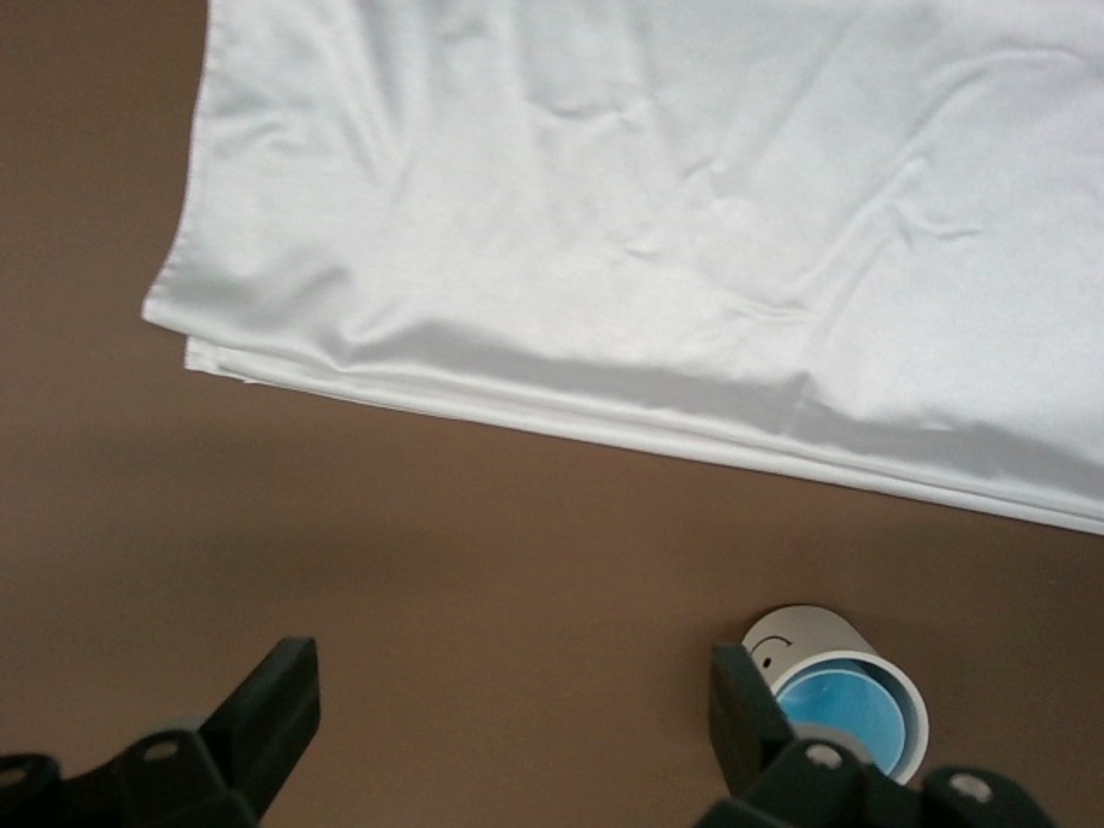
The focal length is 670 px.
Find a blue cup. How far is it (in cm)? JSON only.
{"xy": [834, 694], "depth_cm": 37.4}
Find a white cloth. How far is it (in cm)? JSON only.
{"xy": [787, 237], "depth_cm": 42.9}
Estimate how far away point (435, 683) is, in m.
0.475
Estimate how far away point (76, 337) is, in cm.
47.4
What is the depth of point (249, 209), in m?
0.452
